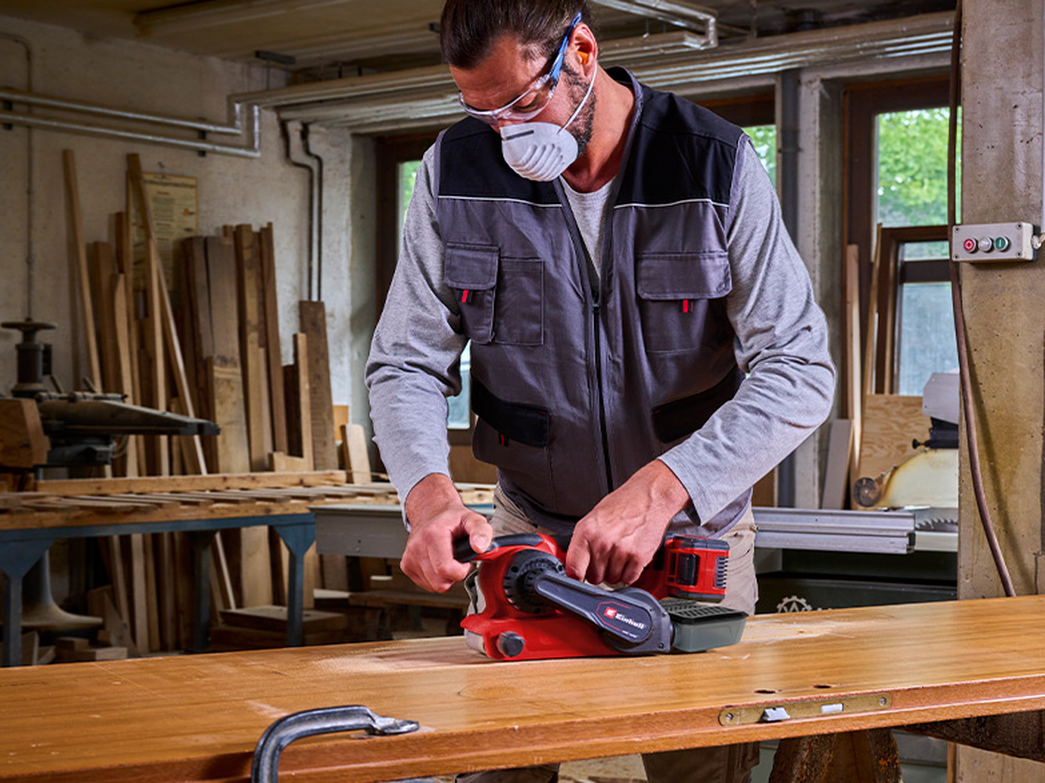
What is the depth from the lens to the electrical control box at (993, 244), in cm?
234.0
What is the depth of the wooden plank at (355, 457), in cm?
765.6
